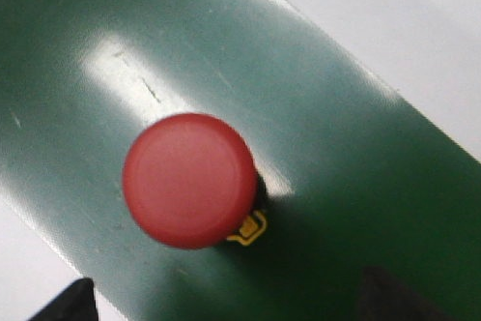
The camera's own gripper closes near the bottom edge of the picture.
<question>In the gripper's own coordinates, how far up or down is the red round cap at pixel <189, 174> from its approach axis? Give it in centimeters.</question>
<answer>up: 3.2 cm</answer>
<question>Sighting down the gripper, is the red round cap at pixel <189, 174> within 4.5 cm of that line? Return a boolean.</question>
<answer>true</answer>
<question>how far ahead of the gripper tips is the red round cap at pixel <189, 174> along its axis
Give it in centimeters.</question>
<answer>about 1.0 cm</answer>
